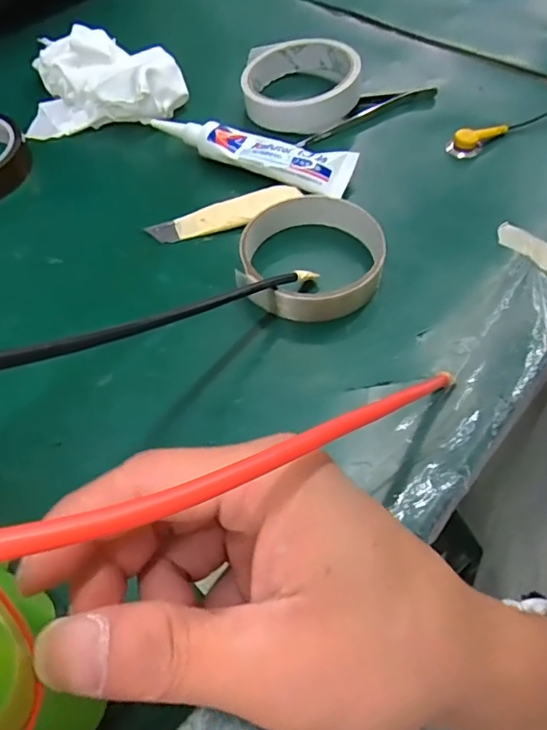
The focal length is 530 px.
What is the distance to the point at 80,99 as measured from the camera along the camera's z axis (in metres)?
0.403

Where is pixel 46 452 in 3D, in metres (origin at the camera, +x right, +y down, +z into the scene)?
(-0.111, 0.043, 0.261)

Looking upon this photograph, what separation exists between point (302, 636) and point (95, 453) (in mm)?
164

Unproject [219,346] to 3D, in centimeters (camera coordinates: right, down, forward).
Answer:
(-3.0, -1.0, 29.0)

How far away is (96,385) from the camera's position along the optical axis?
28.3 centimetres

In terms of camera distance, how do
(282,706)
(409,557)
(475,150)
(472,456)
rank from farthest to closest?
1. (475,150)
2. (472,456)
3. (409,557)
4. (282,706)

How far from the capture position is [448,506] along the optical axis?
24.2cm

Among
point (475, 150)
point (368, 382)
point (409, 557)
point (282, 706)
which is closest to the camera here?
point (282, 706)

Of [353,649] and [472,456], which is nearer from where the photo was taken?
[353,649]

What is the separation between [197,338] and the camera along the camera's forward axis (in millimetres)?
294

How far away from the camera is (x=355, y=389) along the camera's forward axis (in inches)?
10.78

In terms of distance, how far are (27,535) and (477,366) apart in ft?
0.707

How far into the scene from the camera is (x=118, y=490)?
14.4 centimetres

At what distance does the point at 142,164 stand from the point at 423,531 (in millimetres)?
314

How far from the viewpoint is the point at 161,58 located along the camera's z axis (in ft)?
1.313

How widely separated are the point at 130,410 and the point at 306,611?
167mm

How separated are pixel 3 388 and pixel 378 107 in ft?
1.031

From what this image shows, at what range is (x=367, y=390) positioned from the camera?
0.271 meters

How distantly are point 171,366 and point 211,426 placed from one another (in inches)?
1.69

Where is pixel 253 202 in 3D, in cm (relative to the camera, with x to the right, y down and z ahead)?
(-1.3, -10.4, 34.2)

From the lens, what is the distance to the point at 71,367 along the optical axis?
29.1 centimetres

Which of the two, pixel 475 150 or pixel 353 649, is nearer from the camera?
pixel 353 649

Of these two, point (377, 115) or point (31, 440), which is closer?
point (31, 440)
